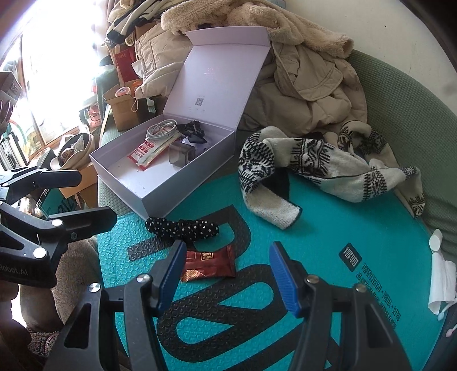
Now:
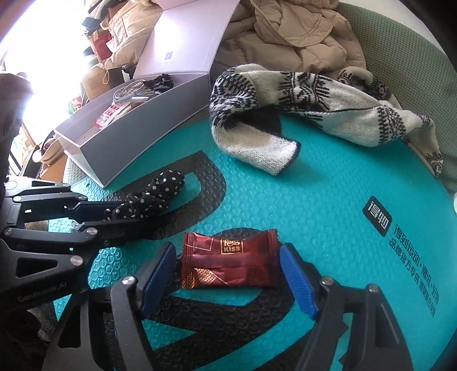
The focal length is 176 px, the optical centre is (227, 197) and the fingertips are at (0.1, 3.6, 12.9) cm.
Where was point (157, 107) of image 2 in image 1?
[197, 166]
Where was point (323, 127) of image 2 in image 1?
[321, 187]
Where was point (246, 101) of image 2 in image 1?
[267, 170]
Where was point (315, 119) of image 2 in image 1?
[315, 182]
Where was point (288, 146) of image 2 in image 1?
[293, 209]
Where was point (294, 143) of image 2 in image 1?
[298, 208]
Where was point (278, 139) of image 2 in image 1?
[287, 203]
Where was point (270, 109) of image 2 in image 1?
[282, 169]
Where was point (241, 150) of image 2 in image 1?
[262, 212]
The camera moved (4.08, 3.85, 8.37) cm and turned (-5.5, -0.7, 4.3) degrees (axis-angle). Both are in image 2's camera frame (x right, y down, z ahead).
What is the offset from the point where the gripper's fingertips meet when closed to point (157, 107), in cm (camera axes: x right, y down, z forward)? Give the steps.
In image 1: (197, 166)
Lens distortion: too large to triangulate
Depth by eye ≈ 18.8 cm
Right of the camera ≈ -8.8 cm
Down from the camera ≈ -11.3 cm
From the fingertips = (right, down, depth) - fingertips = (-8.8, -11.3, 18.8) - (0.1, 3.6, 12.9) = (-8.9, -14.9, 5.9) cm
Between the fingers? no
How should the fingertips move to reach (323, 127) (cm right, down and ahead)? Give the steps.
In image 1: (321, 187)
Lens distortion: too large to triangulate
Depth by eye ≈ 20.6 cm
Right of the camera ≈ 13.5 cm
Down from the camera ≈ -9.8 cm
From the fingertips = (right, down, depth) - fingertips = (13.5, -9.8, 20.6) - (0.1, 3.6, 12.9) = (13.4, -13.4, 7.7) cm
Between the fingers? no
